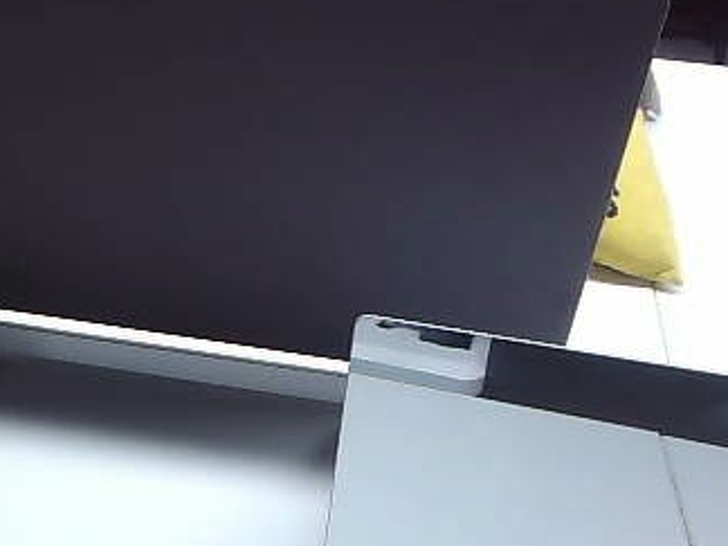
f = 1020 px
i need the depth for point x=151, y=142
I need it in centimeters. Point x=151, y=142 sits about 69.2 cm away.
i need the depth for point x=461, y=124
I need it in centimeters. Point x=461, y=124 sits about 66.8 cm away.
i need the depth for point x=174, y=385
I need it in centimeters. Point x=174, y=385 sits about 77.2 cm away.
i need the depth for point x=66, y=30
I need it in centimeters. Point x=66, y=30 sits about 65.2 cm away.
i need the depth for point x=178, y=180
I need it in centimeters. Point x=178, y=180 sits about 70.7 cm away.
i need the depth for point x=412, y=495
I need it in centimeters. Point x=412, y=495 sits about 51.2 cm away.
